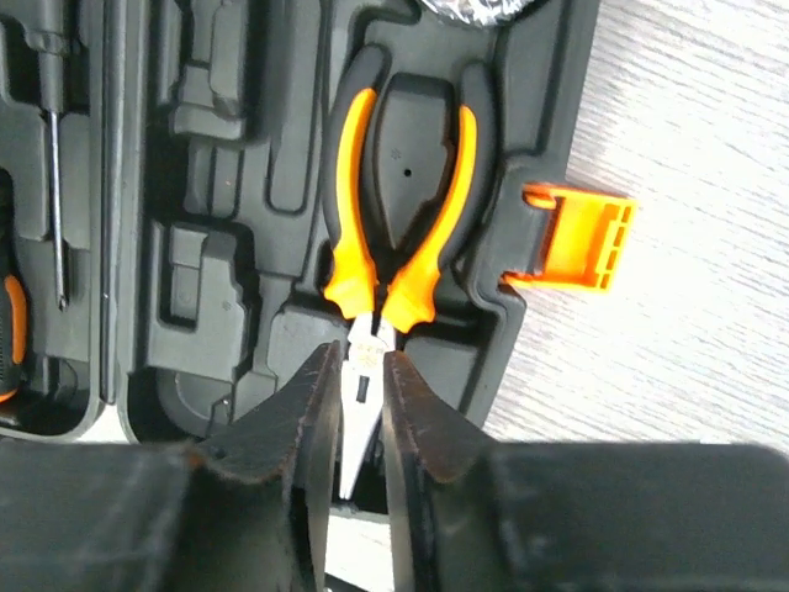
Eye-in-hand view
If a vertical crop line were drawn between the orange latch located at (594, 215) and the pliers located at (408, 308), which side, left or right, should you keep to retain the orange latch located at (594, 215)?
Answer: right
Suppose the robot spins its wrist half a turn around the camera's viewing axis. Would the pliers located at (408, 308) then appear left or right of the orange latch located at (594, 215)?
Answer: right
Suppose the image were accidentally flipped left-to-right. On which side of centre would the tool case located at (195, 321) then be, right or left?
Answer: right
